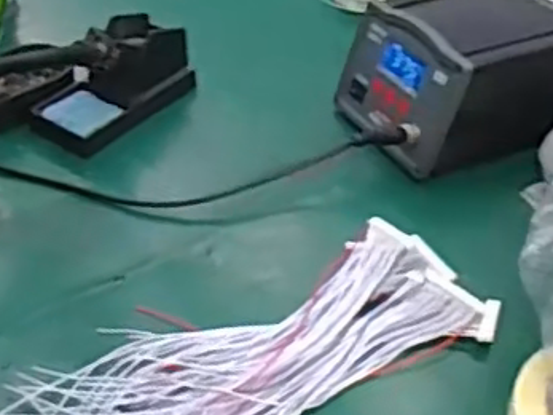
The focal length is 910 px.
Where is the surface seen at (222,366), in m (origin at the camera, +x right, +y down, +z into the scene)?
(-0.034, 0.097, 0.573)

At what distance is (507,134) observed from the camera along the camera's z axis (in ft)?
2.389

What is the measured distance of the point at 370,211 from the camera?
72.9 centimetres

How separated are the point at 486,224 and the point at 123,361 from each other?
0.301 meters

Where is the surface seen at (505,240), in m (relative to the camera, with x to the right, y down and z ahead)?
(0.165, 0.022, 0.691)

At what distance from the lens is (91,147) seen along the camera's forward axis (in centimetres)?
74.7

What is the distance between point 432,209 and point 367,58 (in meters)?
0.142

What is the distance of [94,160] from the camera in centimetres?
74.6

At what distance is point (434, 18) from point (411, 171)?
0.415 ft

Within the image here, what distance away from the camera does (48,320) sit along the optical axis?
1.969 ft

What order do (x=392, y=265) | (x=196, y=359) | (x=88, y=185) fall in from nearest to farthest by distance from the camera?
(x=196, y=359), (x=392, y=265), (x=88, y=185)

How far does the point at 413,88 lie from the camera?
29.09 inches

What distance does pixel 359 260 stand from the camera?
2.137 feet

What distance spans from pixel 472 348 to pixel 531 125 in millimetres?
204

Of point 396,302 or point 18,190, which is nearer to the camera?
point 396,302

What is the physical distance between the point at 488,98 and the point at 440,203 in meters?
0.090

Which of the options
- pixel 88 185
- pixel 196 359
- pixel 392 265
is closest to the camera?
pixel 196 359

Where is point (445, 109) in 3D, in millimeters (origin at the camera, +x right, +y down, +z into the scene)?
(126, -75, 701)

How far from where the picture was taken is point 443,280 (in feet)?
2.116

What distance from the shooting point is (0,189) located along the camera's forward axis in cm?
71.4

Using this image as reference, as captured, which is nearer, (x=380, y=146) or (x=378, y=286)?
(x=378, y=286)

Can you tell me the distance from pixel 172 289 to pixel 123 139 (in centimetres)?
19.0

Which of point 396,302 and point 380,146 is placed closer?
point 396,302
